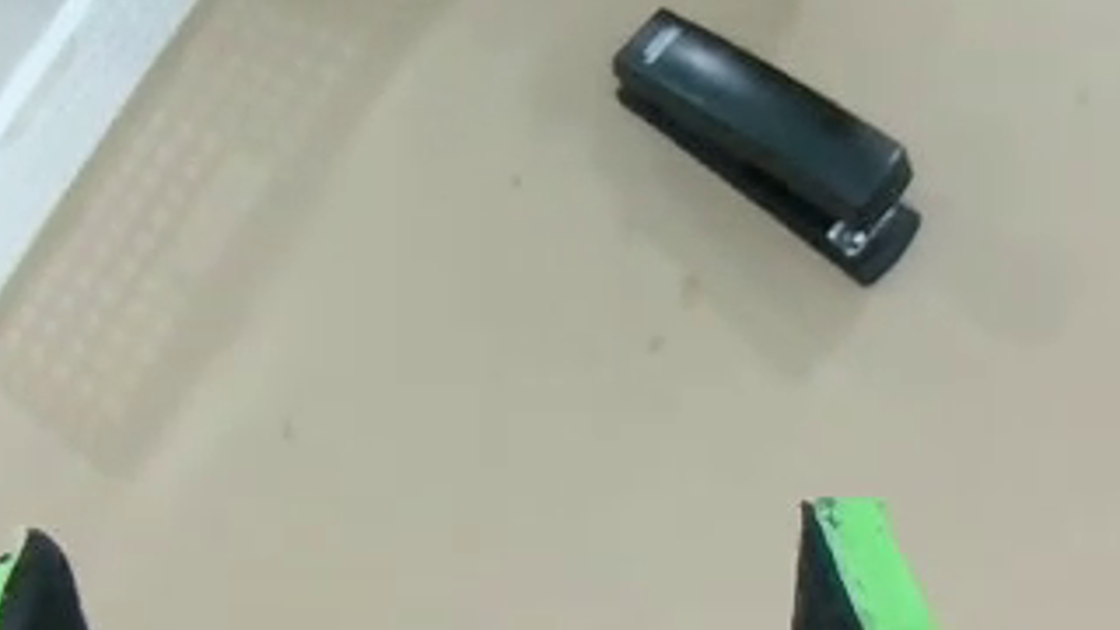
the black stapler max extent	12 cm
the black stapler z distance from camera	40 cm
